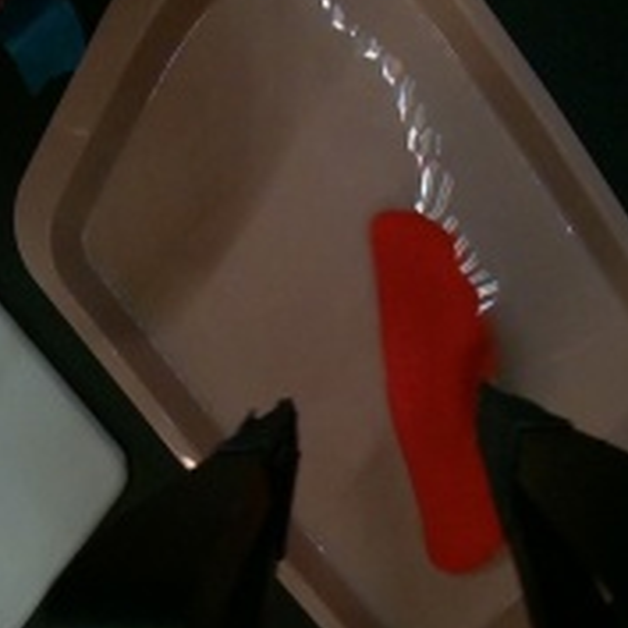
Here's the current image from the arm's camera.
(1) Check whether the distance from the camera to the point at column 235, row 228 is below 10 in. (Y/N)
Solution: Y.
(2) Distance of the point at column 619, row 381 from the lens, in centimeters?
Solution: 17.8 cm.
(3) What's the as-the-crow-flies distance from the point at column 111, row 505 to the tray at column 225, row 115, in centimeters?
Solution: 11.1 cm.
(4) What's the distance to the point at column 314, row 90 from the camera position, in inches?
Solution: 7.0 in.
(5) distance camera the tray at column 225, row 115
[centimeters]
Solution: 18.2 cm.
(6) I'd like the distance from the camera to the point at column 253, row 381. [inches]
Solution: 7.6 in.
